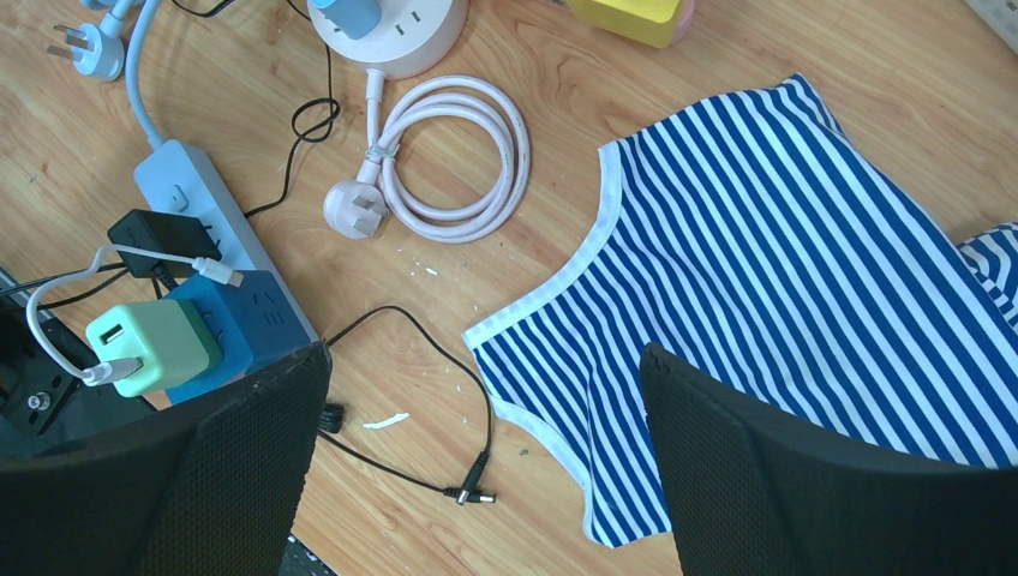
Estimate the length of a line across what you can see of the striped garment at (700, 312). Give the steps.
Physical span ≈ 25.6 cm
Opposite edges: (474, 359), (962, 259)
Apparent span = √((962 - 474)² + (359 - 259)²) = 498 px
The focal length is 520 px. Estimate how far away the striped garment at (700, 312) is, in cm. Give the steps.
Distance from the camera = focal length × physical span / apparent span = 520 × 25.6 / 498 = 26.7 cm
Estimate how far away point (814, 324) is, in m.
0.28
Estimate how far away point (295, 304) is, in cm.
35.7
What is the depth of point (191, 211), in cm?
34.5
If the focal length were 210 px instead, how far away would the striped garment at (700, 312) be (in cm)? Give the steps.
Distance from the camera = focal length × physical span / apparent span = 210 × 25.6 / 498 = 10.8 cm
